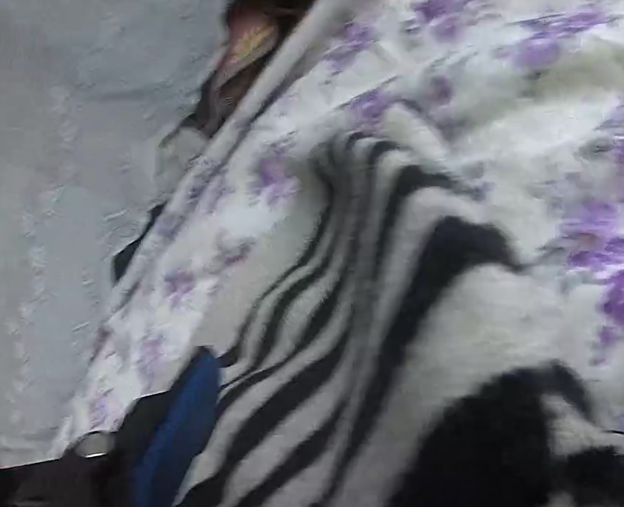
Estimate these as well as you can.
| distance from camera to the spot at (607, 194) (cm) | 10.0 |
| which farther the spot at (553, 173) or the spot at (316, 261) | spot at (316, 261) |
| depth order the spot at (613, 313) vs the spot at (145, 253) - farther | spot at (145, 253) |
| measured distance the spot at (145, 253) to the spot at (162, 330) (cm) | 11.9 |
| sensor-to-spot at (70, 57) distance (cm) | 48.8 |
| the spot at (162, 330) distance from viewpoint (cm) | 41.2 |
